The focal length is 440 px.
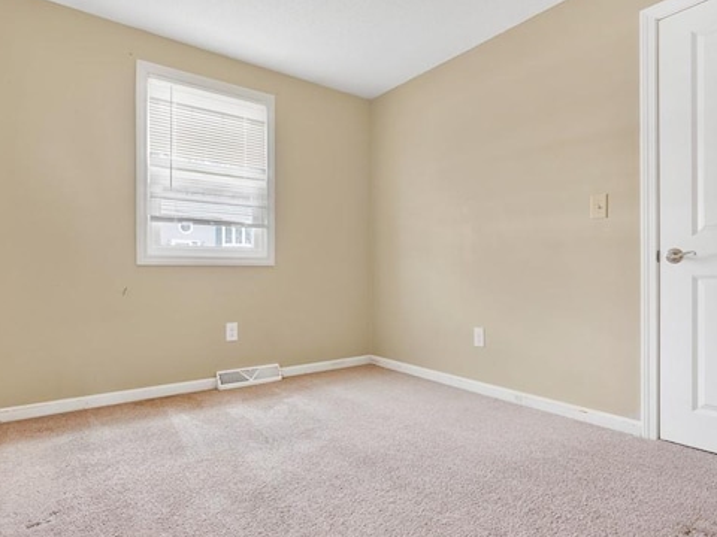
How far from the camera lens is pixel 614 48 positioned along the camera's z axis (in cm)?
224

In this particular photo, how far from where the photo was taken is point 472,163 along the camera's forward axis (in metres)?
3.03

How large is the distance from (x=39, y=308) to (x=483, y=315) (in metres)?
2.65

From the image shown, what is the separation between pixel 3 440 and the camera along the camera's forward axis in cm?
214

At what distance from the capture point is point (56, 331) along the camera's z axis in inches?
101

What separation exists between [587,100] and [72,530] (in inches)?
114

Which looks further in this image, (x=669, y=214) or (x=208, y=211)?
(x=208, y=211)

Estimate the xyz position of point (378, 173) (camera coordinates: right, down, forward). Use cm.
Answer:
(18, -82, 387)

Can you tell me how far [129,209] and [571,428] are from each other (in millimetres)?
2851

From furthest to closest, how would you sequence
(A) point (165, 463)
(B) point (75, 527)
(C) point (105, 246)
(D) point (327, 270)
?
1. (D) point (327, 270)
2. (C) point (105, 246)
3. (A) point (165, 463)
4. (B) point (75, 527)

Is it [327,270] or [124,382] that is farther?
[327,270]

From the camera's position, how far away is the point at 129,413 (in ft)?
8.35

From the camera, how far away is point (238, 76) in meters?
3.28

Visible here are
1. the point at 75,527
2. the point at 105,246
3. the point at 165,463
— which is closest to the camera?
the point at 75,527

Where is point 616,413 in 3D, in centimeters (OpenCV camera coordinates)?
(132, 75, 219)

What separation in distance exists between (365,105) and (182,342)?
8.19ft

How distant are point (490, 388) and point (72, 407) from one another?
2530 mm

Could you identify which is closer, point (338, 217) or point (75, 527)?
point (75, 527)

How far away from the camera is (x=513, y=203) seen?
276 centimetres

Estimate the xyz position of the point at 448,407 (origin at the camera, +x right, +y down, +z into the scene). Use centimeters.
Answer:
(54, 84, 260)

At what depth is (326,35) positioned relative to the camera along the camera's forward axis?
114 inches

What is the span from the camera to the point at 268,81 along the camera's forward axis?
341cm

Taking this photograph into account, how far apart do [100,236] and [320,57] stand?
1.90 m
